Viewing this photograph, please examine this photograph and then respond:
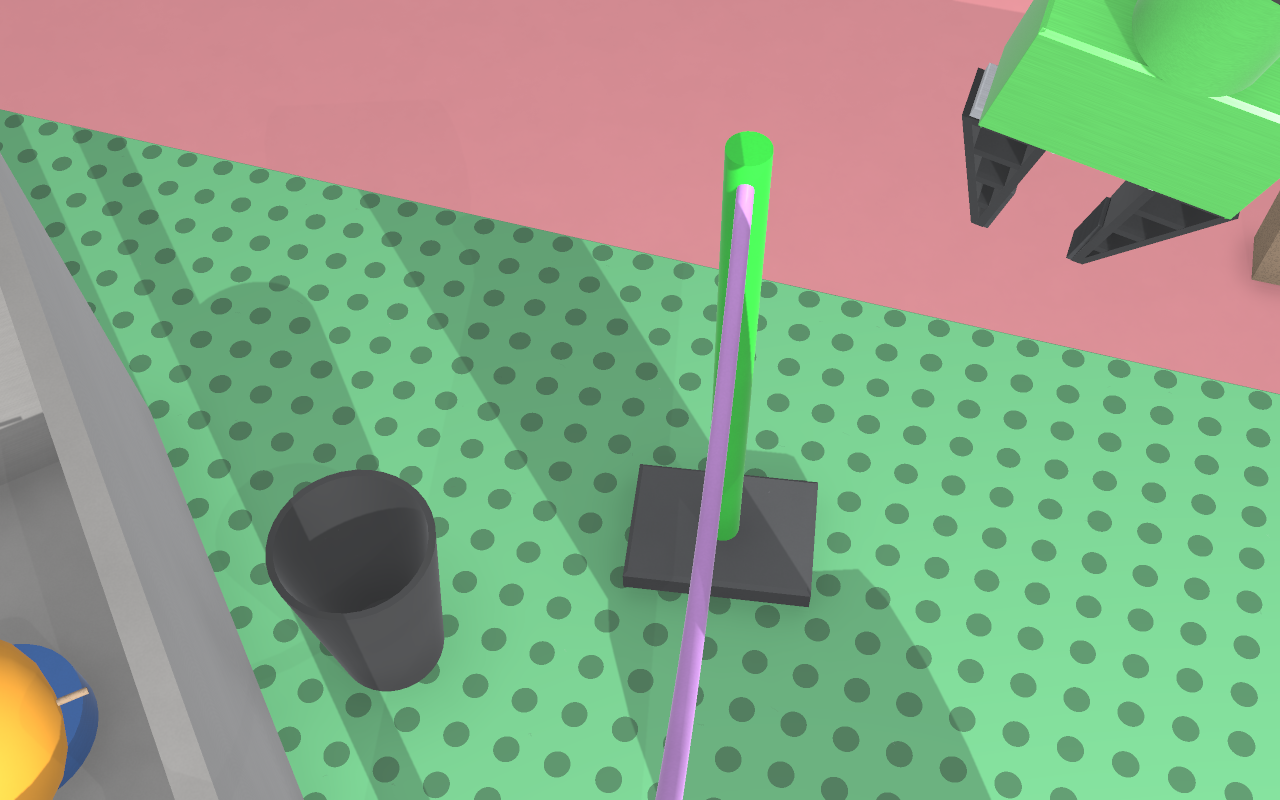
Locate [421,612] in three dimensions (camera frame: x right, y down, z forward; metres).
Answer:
(-0.090, 0.087, 0.545)

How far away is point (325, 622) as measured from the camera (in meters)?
0.517

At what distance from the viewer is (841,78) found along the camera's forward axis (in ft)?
6.803

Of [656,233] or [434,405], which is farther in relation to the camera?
[656,233]

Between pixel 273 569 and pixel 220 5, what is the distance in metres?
1.902

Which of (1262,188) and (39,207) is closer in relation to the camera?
(1262,188)

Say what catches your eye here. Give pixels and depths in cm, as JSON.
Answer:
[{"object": "cup", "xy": [361, 567], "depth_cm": 59.7}]

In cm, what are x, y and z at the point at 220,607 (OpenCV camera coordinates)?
(-18.6, 9.2, 58.8)

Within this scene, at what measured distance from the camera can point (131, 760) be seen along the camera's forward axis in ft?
1.901

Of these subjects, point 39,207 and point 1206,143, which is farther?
point 39,207

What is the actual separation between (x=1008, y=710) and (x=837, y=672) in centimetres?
7.6

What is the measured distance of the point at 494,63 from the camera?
2.107 m

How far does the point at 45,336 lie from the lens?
438mm

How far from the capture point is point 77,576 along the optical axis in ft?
2.068

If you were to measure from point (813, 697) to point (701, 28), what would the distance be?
1.716 meters

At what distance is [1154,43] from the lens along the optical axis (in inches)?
14.61

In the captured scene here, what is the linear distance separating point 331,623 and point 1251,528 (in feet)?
1.417

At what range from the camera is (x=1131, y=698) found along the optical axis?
590 mm
